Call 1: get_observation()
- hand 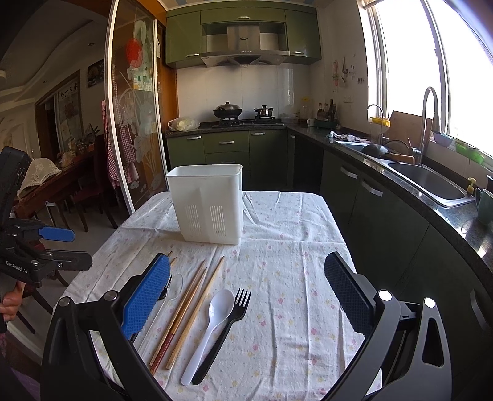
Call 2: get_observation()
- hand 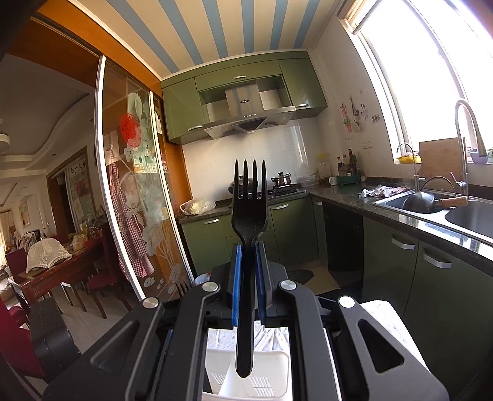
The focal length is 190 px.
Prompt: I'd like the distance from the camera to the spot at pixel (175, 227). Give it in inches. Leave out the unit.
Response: 68.5

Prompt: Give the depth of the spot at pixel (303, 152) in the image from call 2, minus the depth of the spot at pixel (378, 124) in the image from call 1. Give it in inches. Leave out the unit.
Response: 43.5

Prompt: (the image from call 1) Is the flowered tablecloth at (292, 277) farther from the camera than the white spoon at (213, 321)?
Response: yes

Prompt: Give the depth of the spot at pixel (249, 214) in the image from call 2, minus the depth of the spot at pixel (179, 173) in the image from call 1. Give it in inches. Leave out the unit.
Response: -10.3

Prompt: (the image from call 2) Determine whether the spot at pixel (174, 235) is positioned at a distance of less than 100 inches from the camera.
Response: yes

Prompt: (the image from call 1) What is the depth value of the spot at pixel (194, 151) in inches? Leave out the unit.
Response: 76.0

